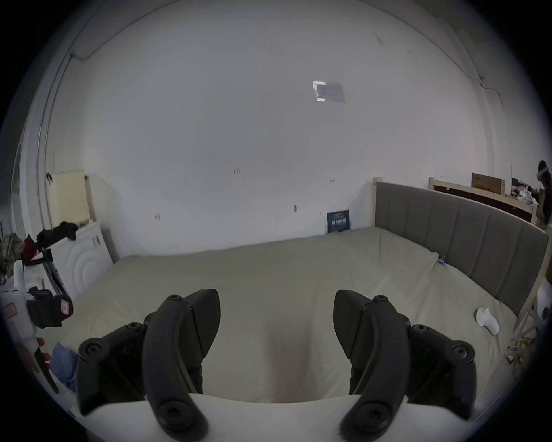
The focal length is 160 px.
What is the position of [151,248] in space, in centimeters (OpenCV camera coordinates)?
(-97.2, 21.2, 102.2)

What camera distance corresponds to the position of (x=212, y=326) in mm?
88

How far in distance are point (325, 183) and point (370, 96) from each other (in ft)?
2.692

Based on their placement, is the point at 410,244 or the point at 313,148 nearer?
the point at 410,244

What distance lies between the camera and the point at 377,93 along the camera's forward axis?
0.859 meters

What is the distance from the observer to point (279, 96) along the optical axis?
84.8 centimetres

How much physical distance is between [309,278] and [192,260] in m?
0.671

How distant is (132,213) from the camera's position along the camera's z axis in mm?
942

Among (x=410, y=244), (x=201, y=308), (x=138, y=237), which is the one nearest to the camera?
(x=201, y=308)

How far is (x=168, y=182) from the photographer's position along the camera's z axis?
92.1 centimetres

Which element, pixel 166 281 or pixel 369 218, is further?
pixel 369 218

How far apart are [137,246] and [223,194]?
0.888 metres

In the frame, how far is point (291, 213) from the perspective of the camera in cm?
105.9

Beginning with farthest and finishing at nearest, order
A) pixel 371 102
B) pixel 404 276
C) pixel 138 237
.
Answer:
pixel 138 237
pixel 371 102
pixel 404 276

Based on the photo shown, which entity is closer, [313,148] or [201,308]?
[201,308]

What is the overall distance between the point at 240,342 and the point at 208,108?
3.922 feet

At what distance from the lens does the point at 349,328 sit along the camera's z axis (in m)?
0.079

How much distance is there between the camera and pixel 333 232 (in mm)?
1105

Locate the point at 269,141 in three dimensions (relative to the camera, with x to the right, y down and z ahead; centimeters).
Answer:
(-3.9, -49.0, 92.7)

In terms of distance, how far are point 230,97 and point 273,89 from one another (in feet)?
0.921

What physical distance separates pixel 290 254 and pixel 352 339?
77.4 cm

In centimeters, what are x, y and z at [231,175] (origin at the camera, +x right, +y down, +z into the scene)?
(-27.9, -27.9, 95.9)

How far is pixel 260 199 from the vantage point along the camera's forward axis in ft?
3.334
